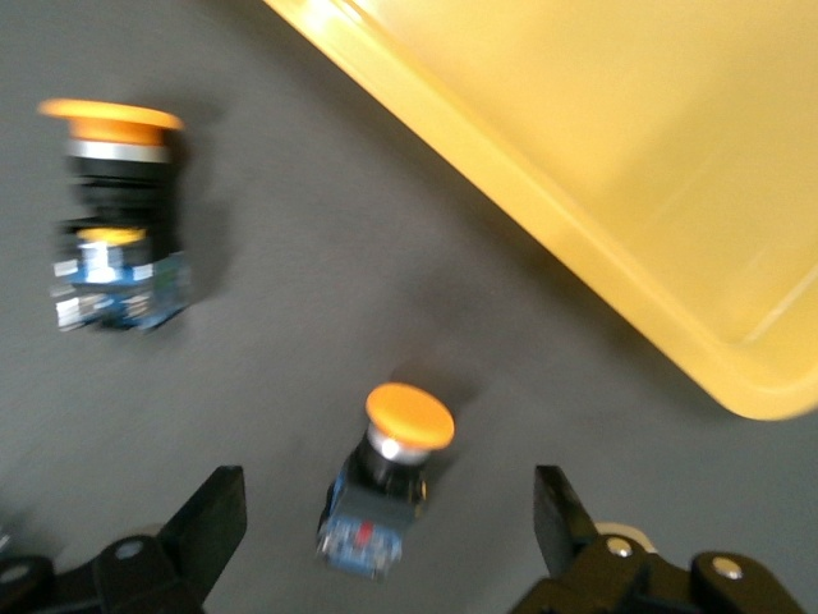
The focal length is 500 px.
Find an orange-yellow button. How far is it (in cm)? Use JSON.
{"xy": [95, 120], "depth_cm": 16.0}
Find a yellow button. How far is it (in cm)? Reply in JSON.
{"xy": [404, 412], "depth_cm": 20.8}
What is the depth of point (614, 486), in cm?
24.5
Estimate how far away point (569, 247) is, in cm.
18.2
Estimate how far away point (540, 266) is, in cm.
21.5
